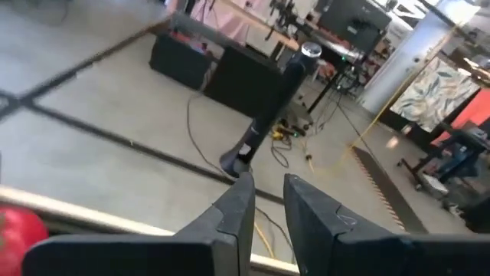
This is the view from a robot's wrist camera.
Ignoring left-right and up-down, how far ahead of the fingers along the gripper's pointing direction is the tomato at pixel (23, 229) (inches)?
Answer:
2.0
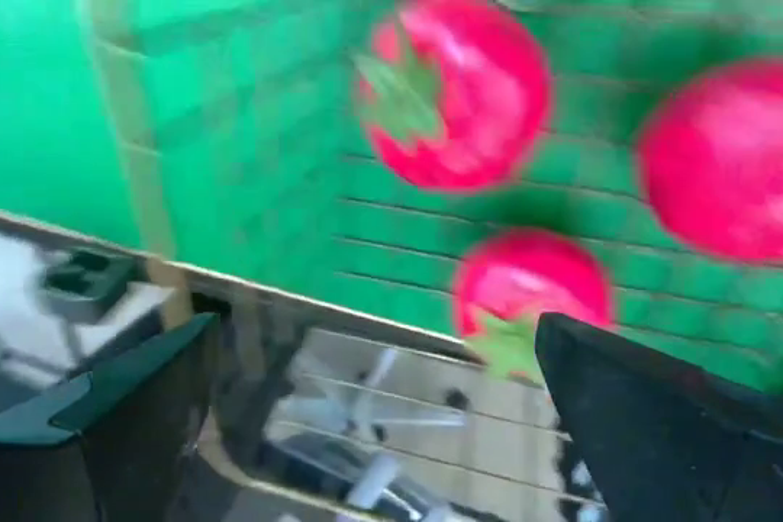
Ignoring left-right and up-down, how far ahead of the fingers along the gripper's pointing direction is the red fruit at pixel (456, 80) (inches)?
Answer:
3.4
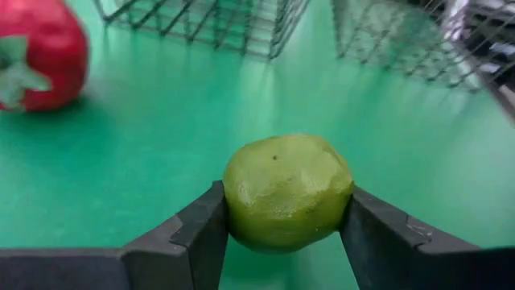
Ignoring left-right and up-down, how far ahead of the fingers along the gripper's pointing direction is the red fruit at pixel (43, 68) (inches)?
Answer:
1.4
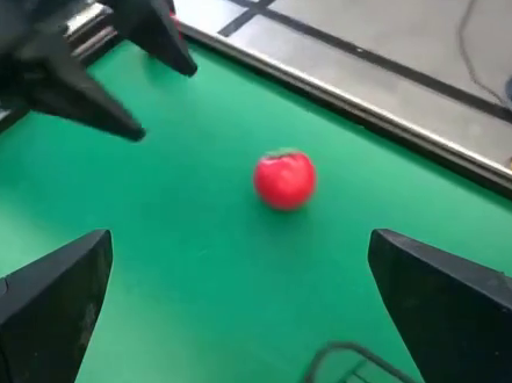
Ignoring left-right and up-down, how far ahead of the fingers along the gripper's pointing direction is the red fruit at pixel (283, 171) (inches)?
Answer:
11.4
